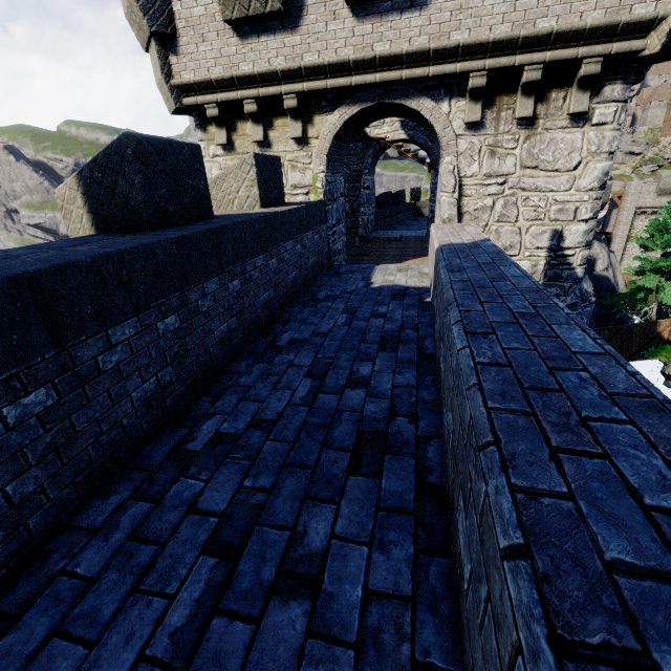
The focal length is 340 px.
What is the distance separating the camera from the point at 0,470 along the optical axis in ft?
6.51

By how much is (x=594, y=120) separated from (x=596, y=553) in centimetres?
897

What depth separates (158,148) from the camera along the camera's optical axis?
388cm

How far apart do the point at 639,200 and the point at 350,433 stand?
163 ft

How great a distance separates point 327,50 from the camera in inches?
275

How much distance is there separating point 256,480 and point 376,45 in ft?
27.1

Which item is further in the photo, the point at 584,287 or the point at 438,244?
the point at 584,287

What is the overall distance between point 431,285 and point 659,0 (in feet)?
19.8

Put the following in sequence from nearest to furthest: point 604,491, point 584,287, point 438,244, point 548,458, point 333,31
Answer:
point 604,491, point 548,458, point 438,244, point 333,31, point 584,287

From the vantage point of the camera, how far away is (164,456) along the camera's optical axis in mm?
2938

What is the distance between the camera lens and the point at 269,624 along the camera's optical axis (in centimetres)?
177

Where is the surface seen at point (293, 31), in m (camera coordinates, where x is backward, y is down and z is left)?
(-7.00, -6.33, 0.89)

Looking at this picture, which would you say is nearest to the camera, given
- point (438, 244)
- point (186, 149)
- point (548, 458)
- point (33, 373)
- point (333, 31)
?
point (548, 458)

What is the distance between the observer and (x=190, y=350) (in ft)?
11.9

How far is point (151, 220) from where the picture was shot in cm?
383

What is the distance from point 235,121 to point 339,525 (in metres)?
9.40

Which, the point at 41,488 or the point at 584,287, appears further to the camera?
the point at 584,287

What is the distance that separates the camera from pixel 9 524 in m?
2.04

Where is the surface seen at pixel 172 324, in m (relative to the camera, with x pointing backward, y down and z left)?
(-3.34, -0.11, 1.62)

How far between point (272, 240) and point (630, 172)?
82.8m

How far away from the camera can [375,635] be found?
1711 mm

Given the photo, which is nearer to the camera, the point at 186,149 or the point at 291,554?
the point at 291,554

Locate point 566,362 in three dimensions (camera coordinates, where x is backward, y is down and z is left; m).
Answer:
(-2.02, 0.16, -1.39)
